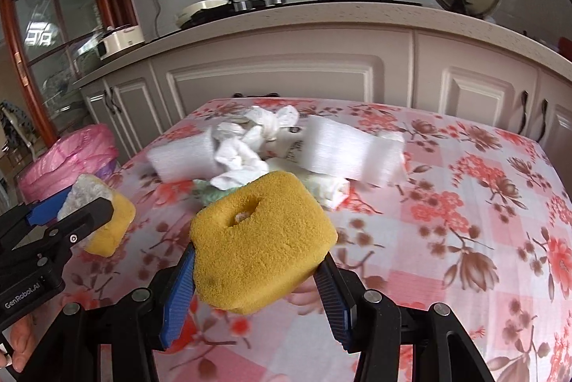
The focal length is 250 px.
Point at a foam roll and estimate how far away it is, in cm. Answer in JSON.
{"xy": [181, 159], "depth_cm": 31.5}
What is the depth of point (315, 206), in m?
0.109
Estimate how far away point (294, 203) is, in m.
0.111
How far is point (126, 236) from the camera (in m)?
0.273
